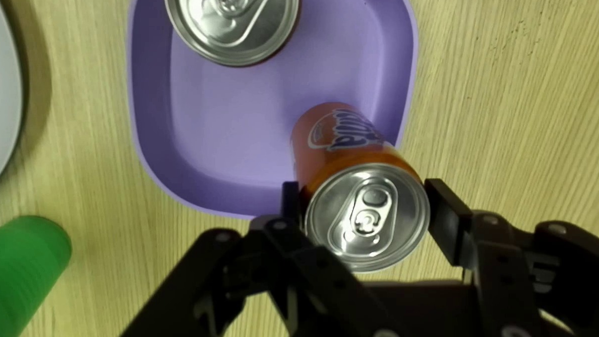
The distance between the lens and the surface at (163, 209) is 0.301 metres.
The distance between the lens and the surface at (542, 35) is 0.262 metres.
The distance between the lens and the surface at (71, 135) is 0.276 metres.
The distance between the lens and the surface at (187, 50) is 0.255 metres.
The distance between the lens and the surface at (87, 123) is 0.273 metres.
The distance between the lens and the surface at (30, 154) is 0.280 metres.
